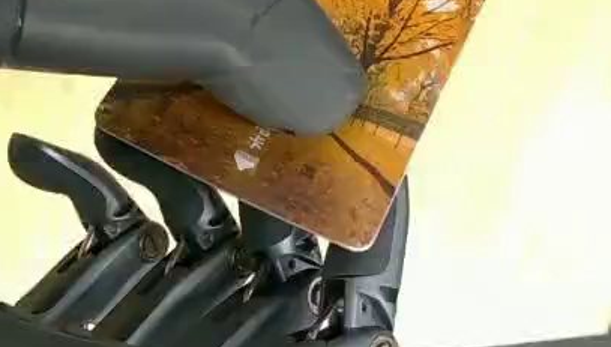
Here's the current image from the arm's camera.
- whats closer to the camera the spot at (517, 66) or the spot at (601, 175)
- the spot at (517, 66)
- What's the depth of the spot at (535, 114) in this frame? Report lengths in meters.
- about 0.334m
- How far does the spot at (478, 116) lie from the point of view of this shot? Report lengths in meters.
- about 0.320m
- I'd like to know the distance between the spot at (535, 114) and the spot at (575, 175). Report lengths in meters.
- about 0.060m
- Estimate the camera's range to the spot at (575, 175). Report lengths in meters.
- about 0.369m
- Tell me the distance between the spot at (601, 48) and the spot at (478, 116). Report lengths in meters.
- about 0.078m
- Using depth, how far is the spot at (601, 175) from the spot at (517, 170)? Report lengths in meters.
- about 0.067m
